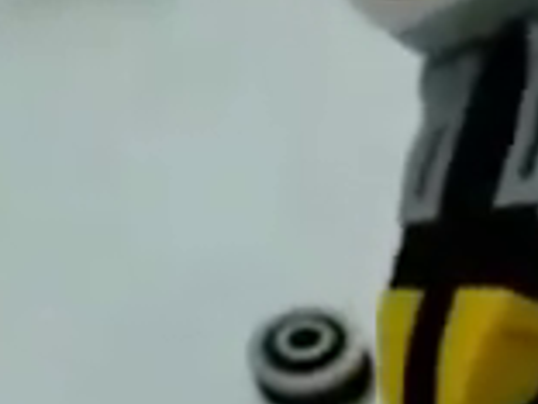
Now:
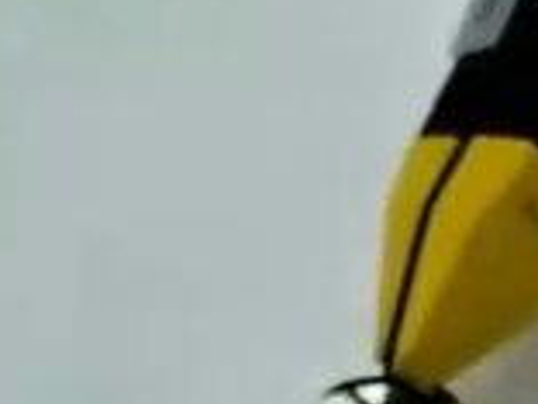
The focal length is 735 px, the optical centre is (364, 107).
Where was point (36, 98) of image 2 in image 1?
[114, 138]
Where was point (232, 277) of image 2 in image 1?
[241, 254]
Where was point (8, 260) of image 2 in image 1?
[100, 241]
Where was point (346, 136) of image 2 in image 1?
[322, 175]
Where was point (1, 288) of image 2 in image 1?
[96, 257]
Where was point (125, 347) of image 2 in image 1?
[175, 289]
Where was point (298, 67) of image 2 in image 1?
[298, 127]
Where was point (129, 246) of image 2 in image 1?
[179, 235]
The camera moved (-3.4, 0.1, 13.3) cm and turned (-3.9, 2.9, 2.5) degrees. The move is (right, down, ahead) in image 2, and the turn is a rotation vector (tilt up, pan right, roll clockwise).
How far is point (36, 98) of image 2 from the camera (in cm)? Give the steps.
In image 1: (114, 138)
Lens distortion: too large to triangulate
Depth ≈ 30.4 cm
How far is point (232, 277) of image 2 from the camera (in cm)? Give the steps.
In image 1: (241, 254)
Lens distortion: too large to triangulate
Depth ≈ 19.5 cm
